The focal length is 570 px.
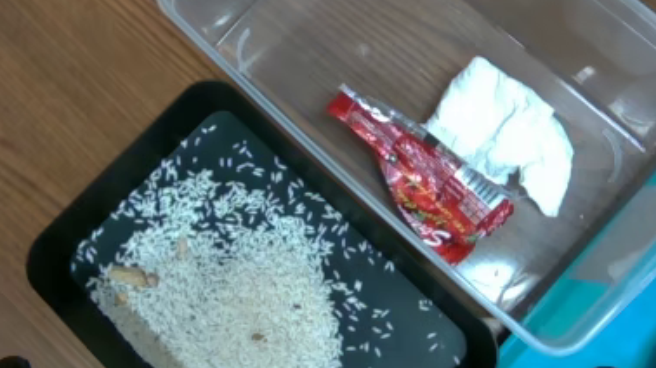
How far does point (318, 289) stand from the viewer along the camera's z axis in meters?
0.40

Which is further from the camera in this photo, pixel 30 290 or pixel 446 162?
pixel 30 290

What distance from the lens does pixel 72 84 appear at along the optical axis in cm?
43.1

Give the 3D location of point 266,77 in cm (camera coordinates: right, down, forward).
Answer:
(-4.7, -8.0, 42.4)

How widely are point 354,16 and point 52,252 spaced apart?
28.1cm

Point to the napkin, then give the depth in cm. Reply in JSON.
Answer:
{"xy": [504, 134], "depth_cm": 37.2}

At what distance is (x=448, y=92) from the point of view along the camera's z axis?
0.39 metres

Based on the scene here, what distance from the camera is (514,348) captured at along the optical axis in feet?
1.25

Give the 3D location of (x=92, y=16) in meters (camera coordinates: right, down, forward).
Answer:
(-0.186, -0.132, 0.440)

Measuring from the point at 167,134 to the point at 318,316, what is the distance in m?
0.17

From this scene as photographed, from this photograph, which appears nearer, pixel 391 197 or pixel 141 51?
pixel 391 197

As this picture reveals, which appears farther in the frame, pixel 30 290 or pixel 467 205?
pixel 30 290

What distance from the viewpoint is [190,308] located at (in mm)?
395

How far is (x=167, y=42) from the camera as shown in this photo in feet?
1.42

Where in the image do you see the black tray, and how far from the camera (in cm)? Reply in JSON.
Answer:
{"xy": [68, 249], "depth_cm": 40.1}

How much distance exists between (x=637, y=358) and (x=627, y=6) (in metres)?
0.23

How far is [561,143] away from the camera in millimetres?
379

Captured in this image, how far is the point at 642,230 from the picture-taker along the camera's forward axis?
330mm

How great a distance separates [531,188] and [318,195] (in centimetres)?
14.5
